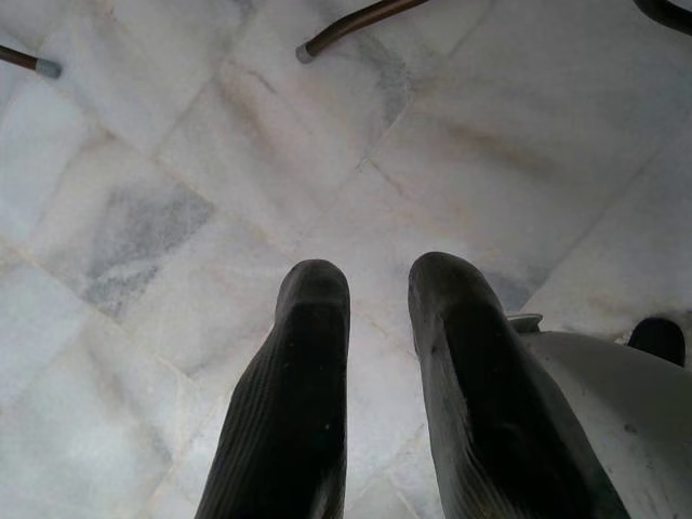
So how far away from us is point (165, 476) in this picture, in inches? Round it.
It's about 27in away.
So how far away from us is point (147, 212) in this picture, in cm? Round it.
About 68cm.
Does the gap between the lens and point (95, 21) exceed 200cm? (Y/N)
N
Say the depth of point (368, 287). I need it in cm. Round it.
64cm, roughly.
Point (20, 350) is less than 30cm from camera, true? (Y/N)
N
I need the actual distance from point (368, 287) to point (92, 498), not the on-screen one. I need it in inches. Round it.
Estimated: 22in.
